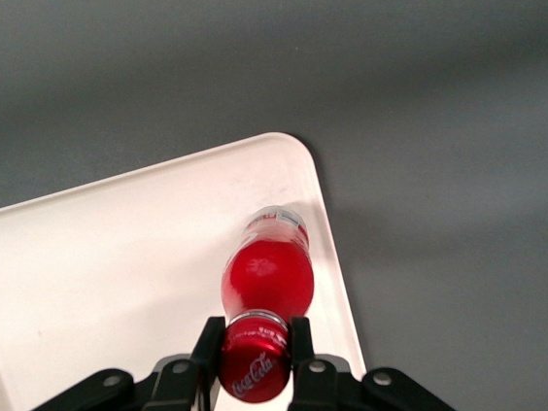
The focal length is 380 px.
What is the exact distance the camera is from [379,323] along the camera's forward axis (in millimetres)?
337

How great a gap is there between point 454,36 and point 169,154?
0.845 ft

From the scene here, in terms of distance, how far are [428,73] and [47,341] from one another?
43.0 cm

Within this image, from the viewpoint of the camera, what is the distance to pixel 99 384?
0.329ft

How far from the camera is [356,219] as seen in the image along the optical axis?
1.073 feet

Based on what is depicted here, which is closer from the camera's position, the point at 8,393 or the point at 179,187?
the point at 179,187

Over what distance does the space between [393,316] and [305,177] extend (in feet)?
0.489

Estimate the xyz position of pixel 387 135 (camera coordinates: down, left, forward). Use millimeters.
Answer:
(-59, -96, 316)

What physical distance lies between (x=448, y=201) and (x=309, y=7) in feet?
0.657

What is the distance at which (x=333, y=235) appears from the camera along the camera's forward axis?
33.1 centimetres

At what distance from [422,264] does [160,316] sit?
0.801ft

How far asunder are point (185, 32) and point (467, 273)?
321 mm

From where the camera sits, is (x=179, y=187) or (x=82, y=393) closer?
(x=82, y=393)

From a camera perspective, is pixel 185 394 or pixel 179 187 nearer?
pixel 185 394

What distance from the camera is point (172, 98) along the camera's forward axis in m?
0.327

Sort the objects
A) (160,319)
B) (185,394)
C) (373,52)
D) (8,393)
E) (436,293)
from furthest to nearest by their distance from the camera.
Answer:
1. (8,393)
2. (160,319)
3. (436,293)
4. (373,52)
5. (185,394)

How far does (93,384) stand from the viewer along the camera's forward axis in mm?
100

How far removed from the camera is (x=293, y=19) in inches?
12.23

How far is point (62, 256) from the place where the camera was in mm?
352

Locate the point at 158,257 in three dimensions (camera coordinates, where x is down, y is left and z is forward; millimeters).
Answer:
(49, 106, 345)

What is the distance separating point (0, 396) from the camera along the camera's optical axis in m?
0.373

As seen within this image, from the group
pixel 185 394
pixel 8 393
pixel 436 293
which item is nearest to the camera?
pixel 185 394

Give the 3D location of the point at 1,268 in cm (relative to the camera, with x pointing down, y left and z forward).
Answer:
(6.1, 26.3, 35.9)
